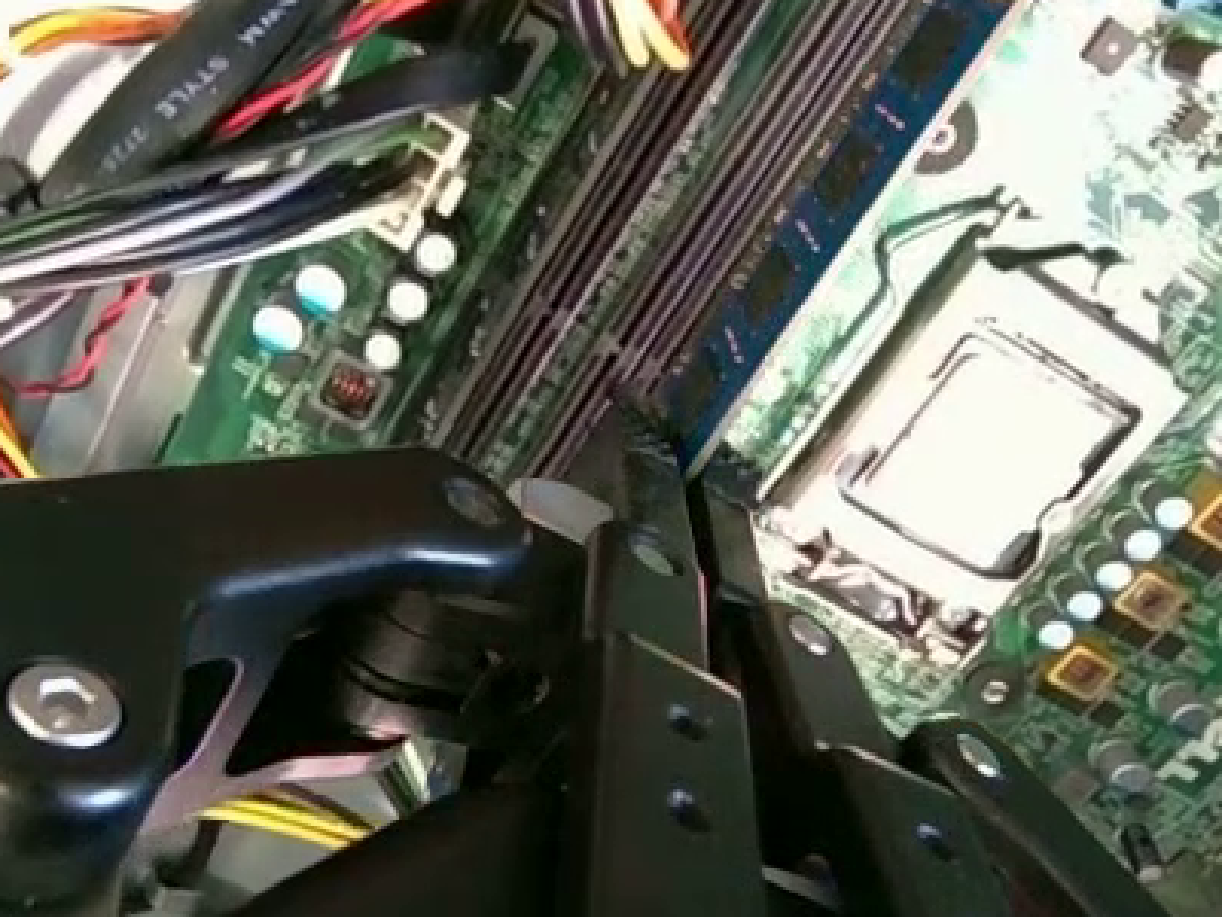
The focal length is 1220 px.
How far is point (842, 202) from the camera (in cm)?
16.1
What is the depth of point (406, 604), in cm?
10.7
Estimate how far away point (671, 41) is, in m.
0.116
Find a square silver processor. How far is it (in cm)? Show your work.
Location: (1007, 406)
Edge pixels: (873, 565), (1089, 305)
Span in the image = √((1089 − 873)² + (565 − 305)²) = 338 px
Actual span ≈ 5.4 cm
Distance from the camera = focal length × actual span / span in the image = 1220 × 5.4 / 338 = 19.5 cm
